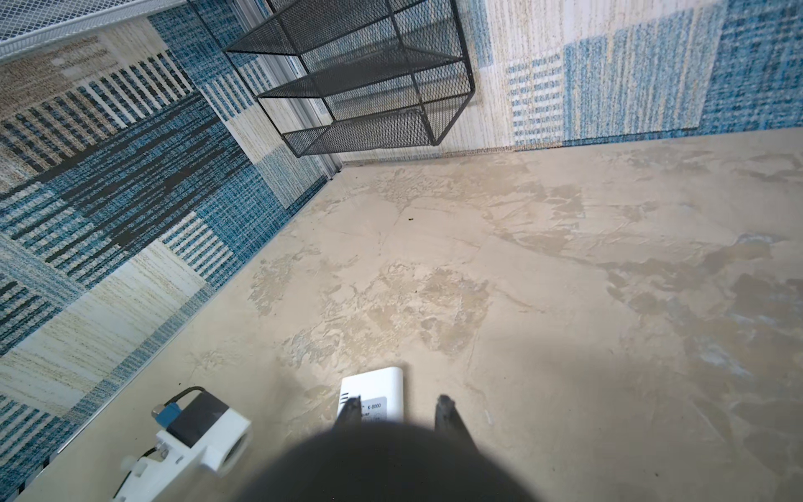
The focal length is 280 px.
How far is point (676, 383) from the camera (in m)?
0.17
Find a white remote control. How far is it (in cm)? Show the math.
Position in the image: (378, 388)
Edge pixels: (339, 394), (403, 394)
Size in pixels = 403 - 339 = 64 px
Real size ≈ 5.5 cm
Depth = focal length × real size / size in pixels = 280 × 5.5 / 64 = 24.1 cm
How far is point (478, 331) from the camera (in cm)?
23.9
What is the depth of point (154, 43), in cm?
44.9
